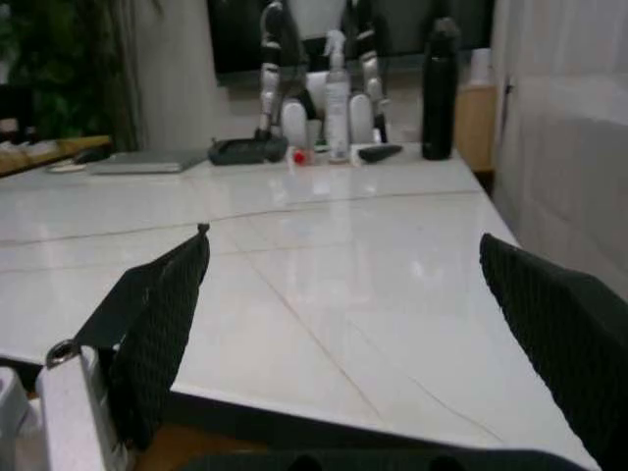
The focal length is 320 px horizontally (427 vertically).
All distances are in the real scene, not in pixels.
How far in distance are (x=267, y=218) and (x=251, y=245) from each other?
0.083 meters

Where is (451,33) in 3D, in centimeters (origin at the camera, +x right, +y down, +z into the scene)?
(28.2, -30.7, 63.6)

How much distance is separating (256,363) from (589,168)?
4.565 feet

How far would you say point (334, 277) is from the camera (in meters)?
0.347

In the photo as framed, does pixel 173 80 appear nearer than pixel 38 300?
No

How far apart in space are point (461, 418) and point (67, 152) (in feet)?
6.525

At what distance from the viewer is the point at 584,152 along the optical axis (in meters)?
1.160

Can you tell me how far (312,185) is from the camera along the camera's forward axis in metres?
0.625

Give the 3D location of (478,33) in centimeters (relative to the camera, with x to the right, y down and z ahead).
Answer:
(106.6, -97.8, 202.1)

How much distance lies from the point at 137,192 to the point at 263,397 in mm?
604

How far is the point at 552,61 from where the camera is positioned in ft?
4.517

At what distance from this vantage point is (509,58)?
1.809m

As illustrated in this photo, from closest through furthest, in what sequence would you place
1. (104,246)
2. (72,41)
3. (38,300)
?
(38,300) → (104,246) → (72,41)

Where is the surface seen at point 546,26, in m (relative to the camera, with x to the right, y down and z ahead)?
(1.070, -0.724, 1.437)

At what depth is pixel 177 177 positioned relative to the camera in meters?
0.774

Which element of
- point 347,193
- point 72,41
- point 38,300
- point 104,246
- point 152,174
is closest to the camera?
point 38,300

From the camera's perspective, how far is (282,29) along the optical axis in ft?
3.460

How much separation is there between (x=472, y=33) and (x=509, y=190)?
82.3cm

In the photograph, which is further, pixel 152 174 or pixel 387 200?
pixel 152 174

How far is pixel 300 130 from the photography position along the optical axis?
104.8 centimetres

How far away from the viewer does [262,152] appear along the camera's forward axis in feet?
2.637

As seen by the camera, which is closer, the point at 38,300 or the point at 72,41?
the point at 38,300

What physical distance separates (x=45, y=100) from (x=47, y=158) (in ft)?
3.678
